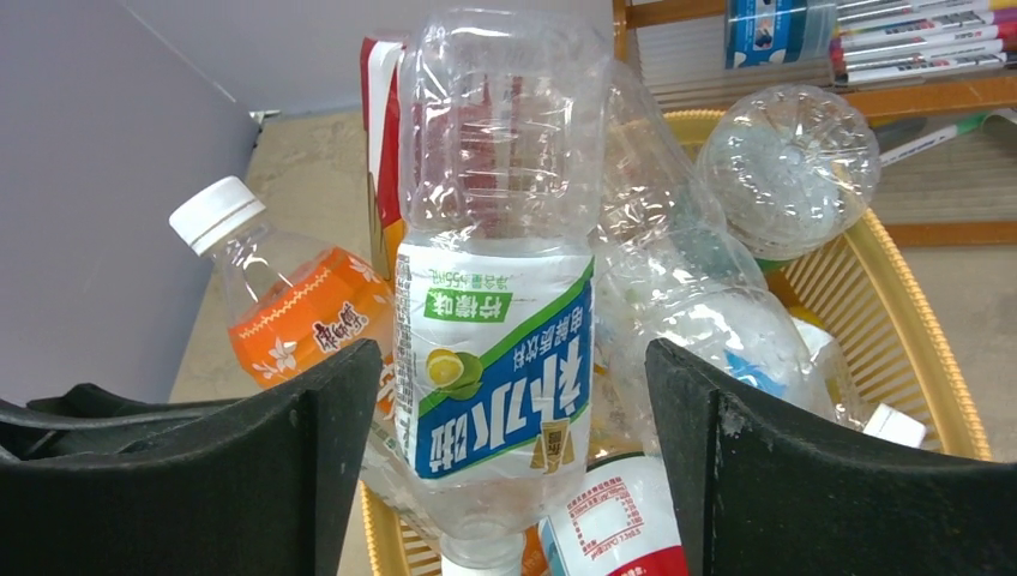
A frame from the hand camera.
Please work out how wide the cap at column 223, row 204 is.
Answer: about 1.8 centimetres
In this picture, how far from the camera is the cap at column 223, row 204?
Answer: about 19.0 centimetres
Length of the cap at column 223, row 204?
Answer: about 3.0 centimetres
